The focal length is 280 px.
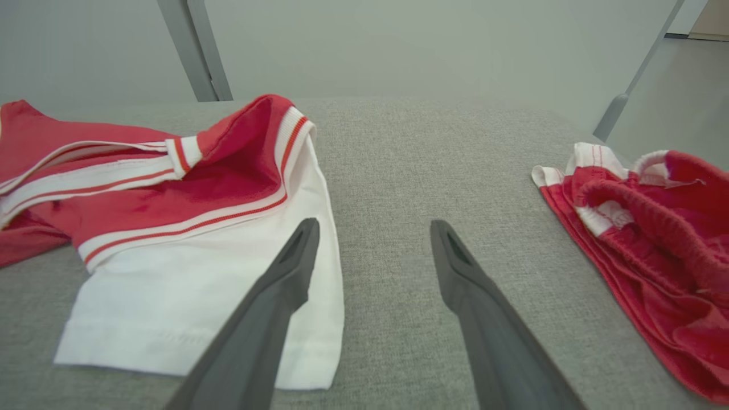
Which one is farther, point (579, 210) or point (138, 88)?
point (138, 88)

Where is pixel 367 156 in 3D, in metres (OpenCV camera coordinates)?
(0.003, -0.038, 0.227)

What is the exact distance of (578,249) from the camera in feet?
0.548

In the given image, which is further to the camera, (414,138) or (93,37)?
(93,37)

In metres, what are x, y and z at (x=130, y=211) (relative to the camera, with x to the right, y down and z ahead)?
(-0.130, 0.004, 0.154)

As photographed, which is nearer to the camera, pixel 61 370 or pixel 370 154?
pixel 61 370

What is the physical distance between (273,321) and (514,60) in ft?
2.405

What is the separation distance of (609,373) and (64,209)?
11.62 inches

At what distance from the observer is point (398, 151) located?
23.5 cm

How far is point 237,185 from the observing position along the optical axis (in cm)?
17.8

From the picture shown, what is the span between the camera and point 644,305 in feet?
0.452

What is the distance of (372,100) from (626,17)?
66.6 cm

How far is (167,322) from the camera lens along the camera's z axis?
0.352 ft

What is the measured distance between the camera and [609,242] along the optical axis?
0.502 ft

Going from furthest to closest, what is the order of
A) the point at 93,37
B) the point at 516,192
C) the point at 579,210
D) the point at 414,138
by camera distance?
1. the point at 93,37
2. the point at 414,138
3. the point at 516,192
4. the point at 579,210

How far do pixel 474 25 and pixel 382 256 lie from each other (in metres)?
0.593

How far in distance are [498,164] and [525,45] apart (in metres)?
0.532

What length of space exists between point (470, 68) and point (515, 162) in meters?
0.475

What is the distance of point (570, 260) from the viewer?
161mm

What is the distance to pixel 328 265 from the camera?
13.2cm

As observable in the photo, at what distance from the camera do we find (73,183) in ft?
0.545

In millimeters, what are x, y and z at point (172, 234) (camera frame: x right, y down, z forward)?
(-102, 16, 149)

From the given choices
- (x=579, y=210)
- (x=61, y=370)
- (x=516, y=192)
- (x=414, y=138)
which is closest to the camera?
(x=61, y=370)
